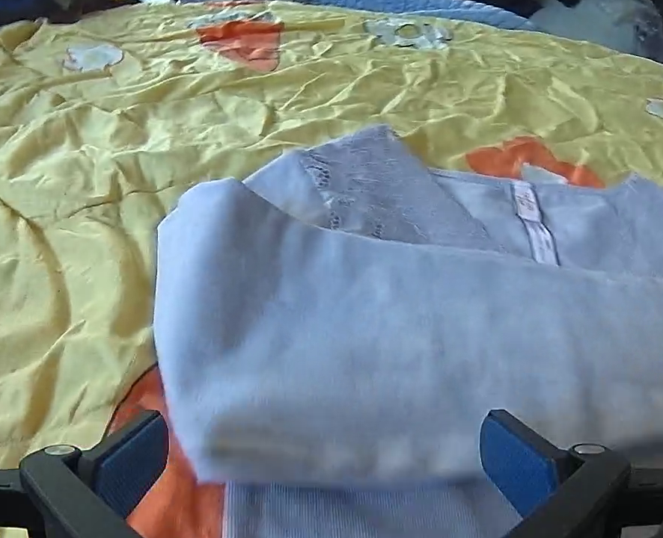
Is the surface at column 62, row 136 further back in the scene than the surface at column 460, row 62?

No

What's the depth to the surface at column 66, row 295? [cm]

23.0 centimeters

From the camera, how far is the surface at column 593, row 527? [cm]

7.3 centimeters

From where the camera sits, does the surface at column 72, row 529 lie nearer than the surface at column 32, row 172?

Yes

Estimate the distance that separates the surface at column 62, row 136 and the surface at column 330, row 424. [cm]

26.7 centimeters

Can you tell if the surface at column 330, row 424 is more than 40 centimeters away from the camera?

No

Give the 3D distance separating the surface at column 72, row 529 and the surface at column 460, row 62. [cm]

53.0 centimeters

